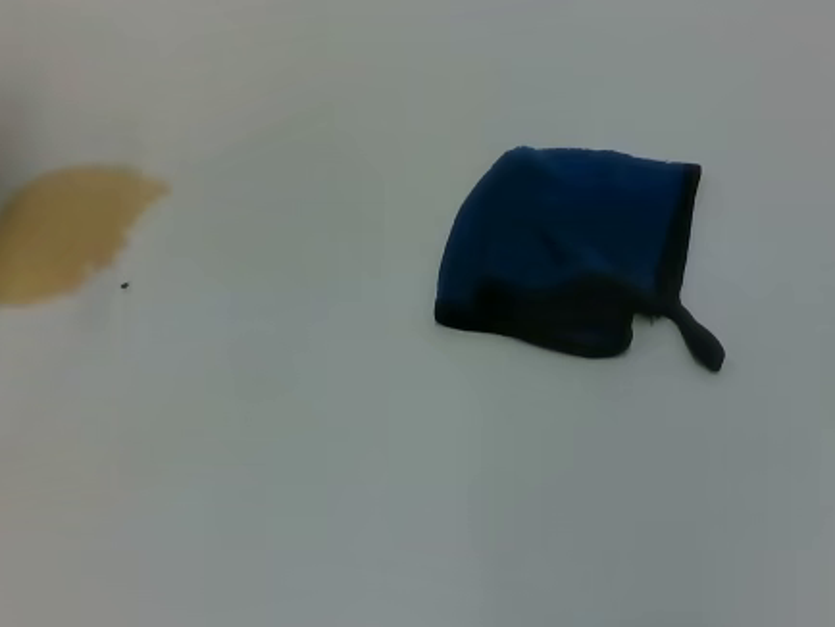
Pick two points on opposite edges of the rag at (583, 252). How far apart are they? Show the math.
True size ~ 12.2 cm
Opposite edges: (448, 238), (685, 264)
Size in pixels = sqrt((685 - 448)**2 + (264 - 238)**2) = 238 px
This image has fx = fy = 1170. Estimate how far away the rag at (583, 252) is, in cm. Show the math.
Distance from the camera = focal length * true size / size in pixels = 1170 * 12.2 / 238 = 60.0 cm
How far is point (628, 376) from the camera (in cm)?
56.6
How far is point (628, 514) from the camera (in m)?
0.526
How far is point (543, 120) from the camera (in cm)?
66.0
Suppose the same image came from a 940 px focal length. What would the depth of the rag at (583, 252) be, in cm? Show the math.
Distance from the camera = focal length * true size / size in pixels = 940 * 12.2 / 238 = 48.2 cm
